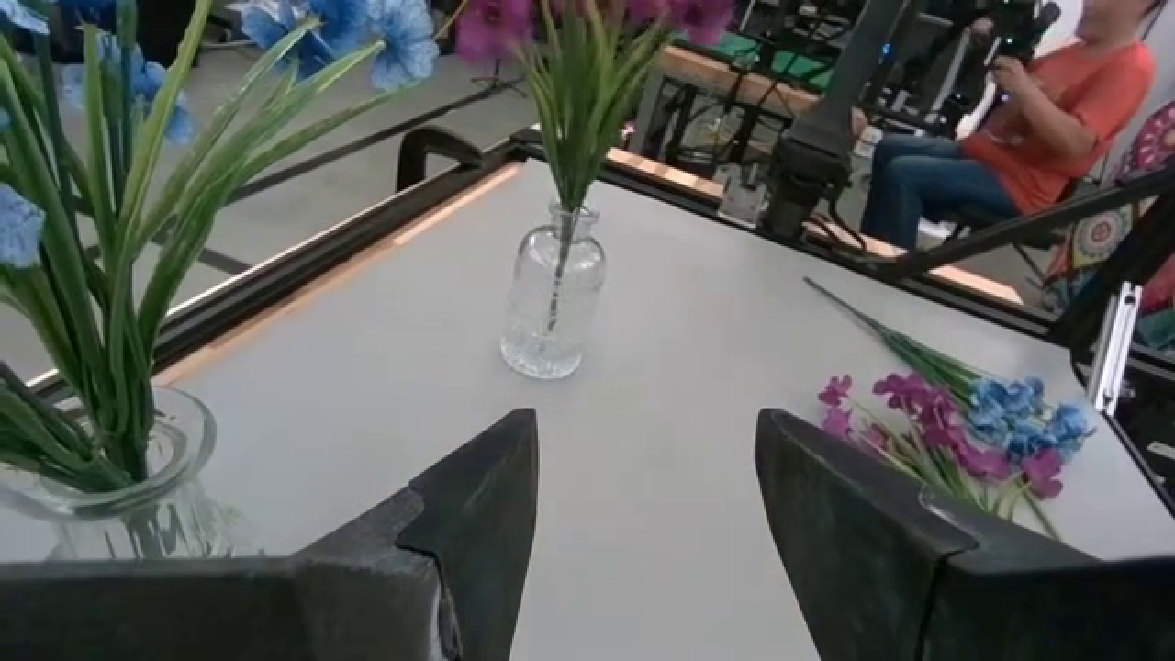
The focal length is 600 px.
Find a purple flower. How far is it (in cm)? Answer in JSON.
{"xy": [838, 386], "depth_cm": 51.0}
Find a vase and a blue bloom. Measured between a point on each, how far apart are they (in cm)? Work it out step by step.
Vase: pixel (560, 267), depth ≈ 40.6 cm
Blue bloom: pixel (22, 217), depth ≈ 12.9 cm
Gap in the image plane ≈ 10.5 cm
Depth gap = 40.6 - 12.9 = 27.7 cm
Total distance = sqrt(gap in the image plane^2 + depth gap^2) = sqrt(10.5^2 + 27.7^2) = 29.6 cm
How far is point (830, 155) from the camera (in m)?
0.675
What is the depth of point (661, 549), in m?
0.355
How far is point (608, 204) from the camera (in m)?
0.741
